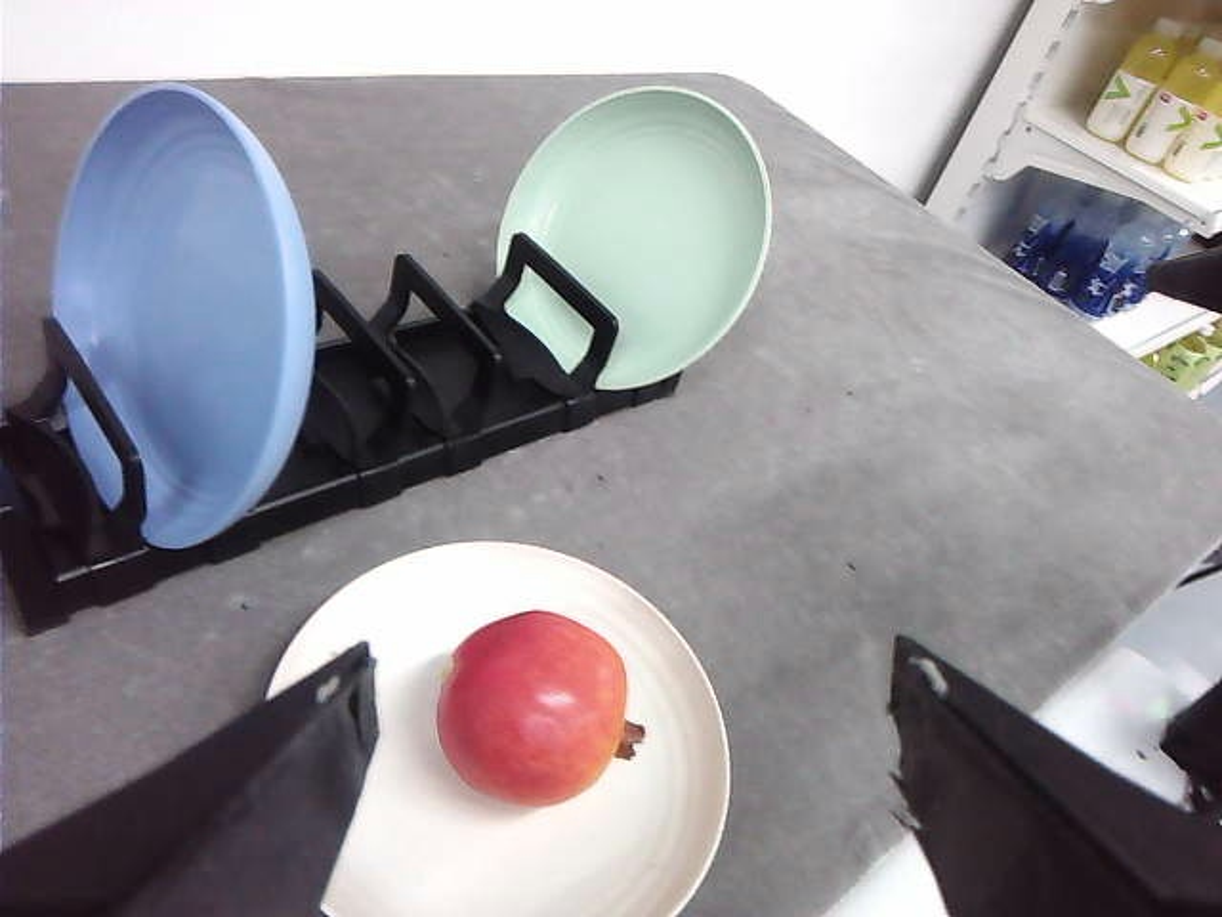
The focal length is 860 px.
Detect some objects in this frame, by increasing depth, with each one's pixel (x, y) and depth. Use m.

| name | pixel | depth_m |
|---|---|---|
| red pomegranate | [531, 703] | 0.331 |
| white plate | [642, 841] | 0.381 |
| blue plate | [182, 279] | 0.421 |
| black dish rack | [426, 386] | 0.519 |
| light green plate | [657, 199] | 0.589 |

